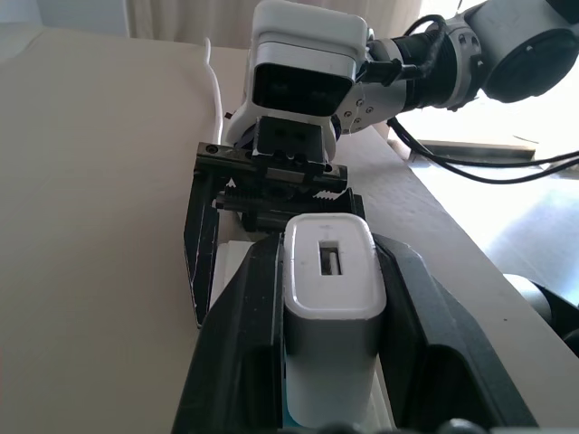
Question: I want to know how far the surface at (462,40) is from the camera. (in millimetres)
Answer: 254 millimetres

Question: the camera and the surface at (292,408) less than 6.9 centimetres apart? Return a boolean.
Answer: False

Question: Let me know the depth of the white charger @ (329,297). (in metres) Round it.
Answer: 0.08 metres

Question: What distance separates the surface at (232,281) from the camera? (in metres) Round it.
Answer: 0.08 metres

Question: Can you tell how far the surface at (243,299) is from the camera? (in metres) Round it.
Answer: 0.07 metres

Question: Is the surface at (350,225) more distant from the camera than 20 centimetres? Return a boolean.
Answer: False

